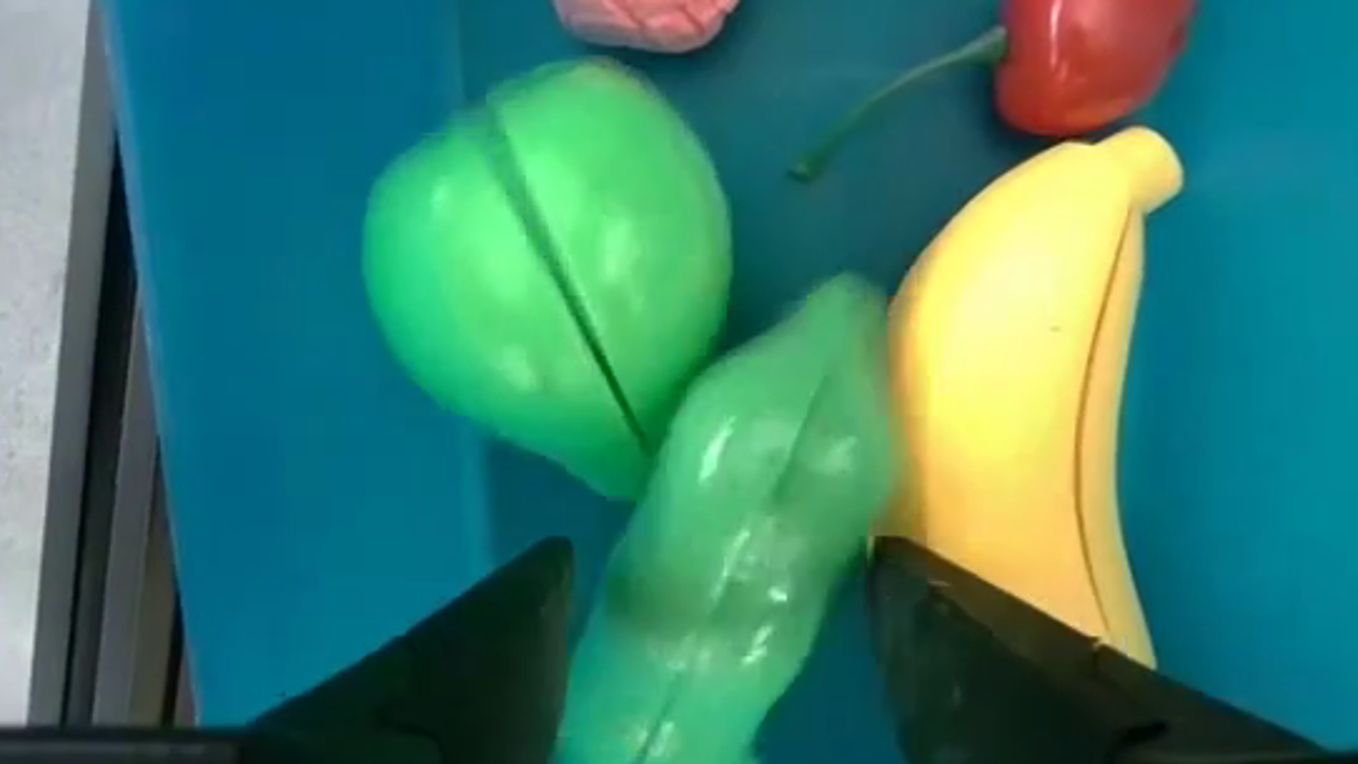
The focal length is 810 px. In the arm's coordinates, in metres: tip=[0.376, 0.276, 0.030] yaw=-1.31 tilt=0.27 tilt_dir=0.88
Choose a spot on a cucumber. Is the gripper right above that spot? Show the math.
Cucumber: pixel (737, 527)
Spot straight below the gripper: (728, 575)
Offset right in the picture ≈ 0.001 m
Offset up in the picture ≈ 0.009 m
Picture right, in the arm's axes = (cos(yaw), sin(yaw)) = (cos(-1.31), sin(-1.31)) = (0.258, -0.966)
Picture up, in the arm's axes = (-sin(yaw), cos(yaw)) = (0.966, 0.258)
Move = offset right * picture right + offset up * picture up = 0.001 * (0.258, -0.966) + 0.009 * (0.966, 0.258) = (0.009, 0.001) m
New position = tip + move = (0.376, 0.276) + (0.009, 0.001) = (0.385, 0.277) m
Distance to move = sqrt(0.009^2 + 0.001^2) = 0.009 m
Lined up (within 0.02 m)? 0.009 < 0.02, so yes
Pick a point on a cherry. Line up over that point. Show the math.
Cherry: pixel (1088, 36)
Spot straight below the gripper: (728, 575)
Offset right in the picture ≈ 0.045 m
Offset up in the picture ≈ 0.071 m
Picture right, in the arm's axes = (cos(yaw), sin(yaw)) = (cos(-1.31), sin(-1.31)) = (0.258, -0.966)
Picture up, in the arm's axes = (-sin(yaw), cos(yaw)) = (0.966, 0.258)
Move = offset right * picture right + offset up * picture up = 0.045 * (0.258, -0.966) + 0.071 * (0.966, 0.258) = (0.080, -0.025) m
New position = tip + move = (0.376, 0.276) + (0.080, -0.025) = (0.456, 0.251) m
Distance to move = sqrt(0.080^2 + (-0.025)^2) = 0.084 m
Lined up before moving (within 0.02 m)? 0.084 >= 0.02, so no
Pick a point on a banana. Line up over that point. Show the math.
Banana: pixel (1023, 427)
Spot straight below the gripper: (728, 575)
Offset right in the picture ≈ 0.036 m
Offset up in the picture ≈ 0.022 m
Picture right, in the arm's axes = (cos(yaw), sin(yaw)) = (cos(-1.31), sin(-1.31)) = (0.258, -0.966)
Picture up, in the arm's axes = (-sin(yaw), cos(yaw)) = (0.966, 0.258)
Move = offset right * picture right + offset up * picture up = 0.036 * (0.258, -0.966) + 0.022 * (0.966, 0.258) = (0.031, -0.029) m
New position = tip + move = (0.376, 0.276) + (0.031, -0.029) = (0.407, 0.247) m
Distance to move = sqrt(0.031^2 + (-0.029)^2) = 0.042 m
Lined up before moving (within 0.02 m)? 0.042 >= 0.02, so no
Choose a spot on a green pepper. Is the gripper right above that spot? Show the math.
Green pepper: pixel (547, 261)
Spot straight below the gripper: (728, 575)
Offset right in the picture ≈ -0.019 m
Offset up in the picture ≈ 0.040 m
Picture right, in the arm's axes = (cos(yaw), sin(yaw)) = (cos(-1.31), sin(-1.31)) = (0.258, -0.966)
Picture up, in the arm's axes = (-sin(yaw), cos(yaw)) = (0.966, 0.258)
Move = offset right * picture right + offset up * picture up = -0.019 * (0.258, -0.966) + 0.040 * (0.966, 0.258) = (0.034, 0.029) m
New position = tip + move = (0.376, 0.276) + (0.034, 0.029) = (0.410, 0.305) m
Distance to move = sqrt(0.034^2 + 0.029^2) = 0.045 m
Lined up (within 0.02 m)? 0.045 >= 0.02, so no
